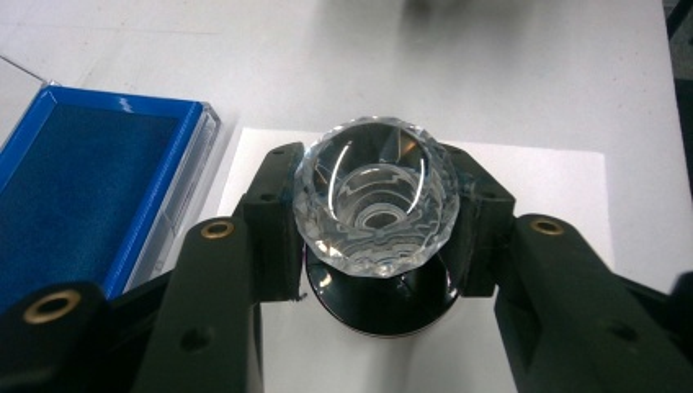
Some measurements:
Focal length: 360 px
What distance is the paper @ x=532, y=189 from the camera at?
Around 0.133 m.
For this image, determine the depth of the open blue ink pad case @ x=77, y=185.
Around 0.145 m.
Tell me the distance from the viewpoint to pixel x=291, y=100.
Around 0.165 m.
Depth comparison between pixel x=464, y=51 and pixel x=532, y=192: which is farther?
Pixel x=464, y=51.
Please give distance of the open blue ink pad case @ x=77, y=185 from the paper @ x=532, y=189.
Around 0.181 m.
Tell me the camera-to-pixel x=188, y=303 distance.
Around 0.058 m.
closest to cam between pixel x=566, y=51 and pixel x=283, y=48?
Pixel x=566, y=51.
